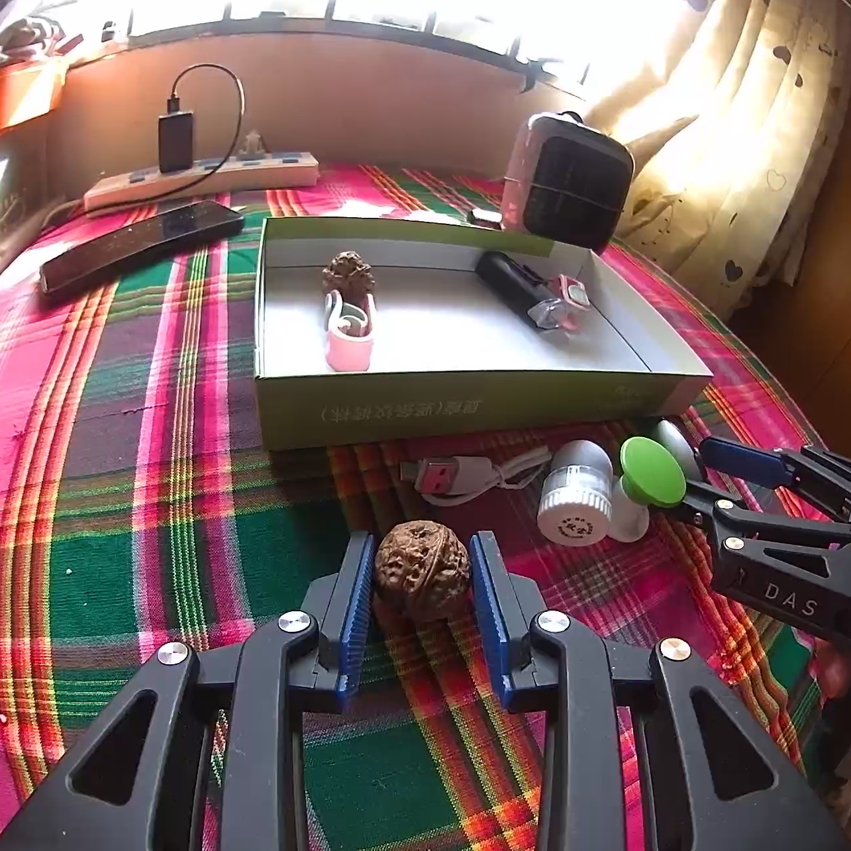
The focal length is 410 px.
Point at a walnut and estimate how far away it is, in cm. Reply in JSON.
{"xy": [422, 562], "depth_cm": 10.5}
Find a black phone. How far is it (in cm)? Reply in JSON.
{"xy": [146, 242], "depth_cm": 21.0}
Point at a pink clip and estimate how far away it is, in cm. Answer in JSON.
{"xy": [348, 341], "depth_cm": 16.3}
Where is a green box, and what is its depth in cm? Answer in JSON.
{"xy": [544, 383], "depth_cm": 15.3}
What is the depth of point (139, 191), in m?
0.27
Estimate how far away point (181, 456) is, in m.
0.13
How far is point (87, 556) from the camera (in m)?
0.10
